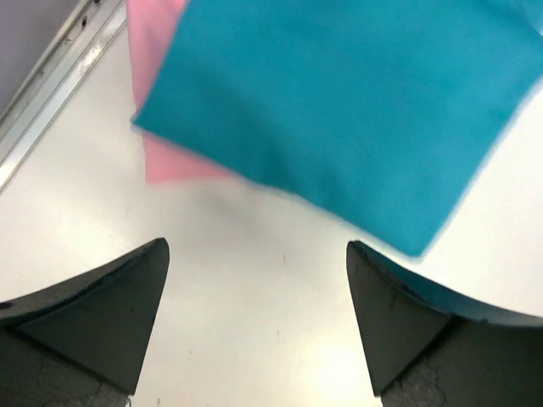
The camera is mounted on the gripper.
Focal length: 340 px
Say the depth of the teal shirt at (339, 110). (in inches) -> The depth is 9.3 in.
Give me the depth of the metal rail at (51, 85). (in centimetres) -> Roughly 22.9 cm from the viewpoint.
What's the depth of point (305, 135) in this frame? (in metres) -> I'd estimate 0.237 m.
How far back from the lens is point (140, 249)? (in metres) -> The camera is 0.126 m from point (140, 249).
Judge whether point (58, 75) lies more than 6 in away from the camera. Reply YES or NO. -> YES.
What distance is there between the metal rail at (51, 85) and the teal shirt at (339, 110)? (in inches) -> Close to 7.9 in.
